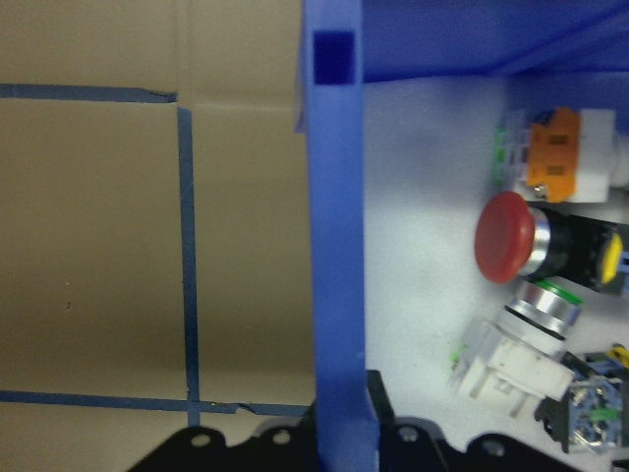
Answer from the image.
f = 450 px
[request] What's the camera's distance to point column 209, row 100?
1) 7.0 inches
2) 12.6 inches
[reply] 2
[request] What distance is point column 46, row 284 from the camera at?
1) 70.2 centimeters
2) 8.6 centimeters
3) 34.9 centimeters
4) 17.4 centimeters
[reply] 3
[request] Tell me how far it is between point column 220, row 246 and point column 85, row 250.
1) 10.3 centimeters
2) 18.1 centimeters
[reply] 1
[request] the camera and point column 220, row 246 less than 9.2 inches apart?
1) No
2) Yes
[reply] 1
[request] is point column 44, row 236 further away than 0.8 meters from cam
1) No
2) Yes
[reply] 1
